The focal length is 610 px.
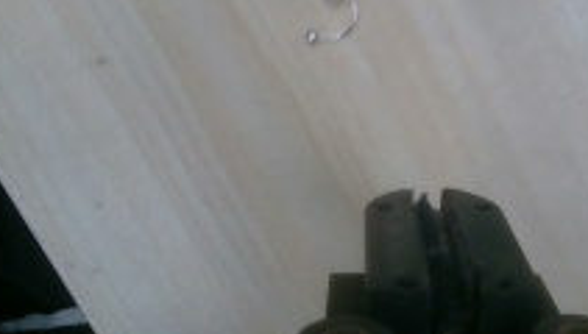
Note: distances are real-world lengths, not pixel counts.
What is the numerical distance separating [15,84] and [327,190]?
7.9 centimetres

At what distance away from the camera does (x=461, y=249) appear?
86mm

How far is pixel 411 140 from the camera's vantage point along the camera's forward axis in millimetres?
143

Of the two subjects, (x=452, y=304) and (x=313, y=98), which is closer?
(x=452, y=304)

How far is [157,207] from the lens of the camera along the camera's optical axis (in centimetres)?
15.4

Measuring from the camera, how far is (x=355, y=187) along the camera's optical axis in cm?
14.6

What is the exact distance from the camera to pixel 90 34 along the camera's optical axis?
15.1 cm

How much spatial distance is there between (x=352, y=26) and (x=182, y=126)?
0.047m

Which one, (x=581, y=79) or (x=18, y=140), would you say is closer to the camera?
(x=581, y=79)

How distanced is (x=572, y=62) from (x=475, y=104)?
0.96 inches

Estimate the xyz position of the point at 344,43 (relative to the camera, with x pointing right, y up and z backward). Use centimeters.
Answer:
(1.2, 2.9, -14.2)

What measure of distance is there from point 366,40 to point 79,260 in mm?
90

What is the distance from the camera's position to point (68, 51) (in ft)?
0.500

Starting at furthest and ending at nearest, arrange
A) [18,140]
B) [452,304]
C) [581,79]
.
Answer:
1. [18,140]
2. [581,79]
3. [452,304]

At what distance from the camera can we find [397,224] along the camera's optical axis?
0.096 metres

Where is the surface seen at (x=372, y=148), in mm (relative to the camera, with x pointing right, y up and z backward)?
(19, 4, -144)

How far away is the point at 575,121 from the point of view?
136 mm

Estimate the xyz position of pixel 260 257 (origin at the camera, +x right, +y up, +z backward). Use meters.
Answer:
(-0.008, -0.023, -0.152)

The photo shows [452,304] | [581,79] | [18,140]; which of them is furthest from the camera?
[18,140]

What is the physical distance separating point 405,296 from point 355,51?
0.259 feet

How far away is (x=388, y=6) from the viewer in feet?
0.459

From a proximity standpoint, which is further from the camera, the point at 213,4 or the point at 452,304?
the point at 213,4

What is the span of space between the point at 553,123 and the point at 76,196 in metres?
0.117
